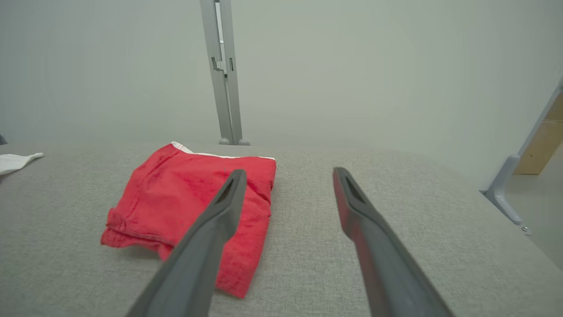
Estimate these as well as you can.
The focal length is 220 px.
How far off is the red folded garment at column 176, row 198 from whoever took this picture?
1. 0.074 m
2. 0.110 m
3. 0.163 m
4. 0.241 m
4. 0.241 m
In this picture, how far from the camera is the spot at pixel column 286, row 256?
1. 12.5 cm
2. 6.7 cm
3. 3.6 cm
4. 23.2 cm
4. 23.2 cm
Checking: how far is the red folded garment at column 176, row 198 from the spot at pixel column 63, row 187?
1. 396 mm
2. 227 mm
2. 227 mm
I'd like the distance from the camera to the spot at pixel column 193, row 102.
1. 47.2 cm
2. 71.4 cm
2. 71.4 cm
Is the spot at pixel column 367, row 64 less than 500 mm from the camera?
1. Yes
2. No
2. No
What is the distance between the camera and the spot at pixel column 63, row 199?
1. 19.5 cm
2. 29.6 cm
2. 29.6 cm
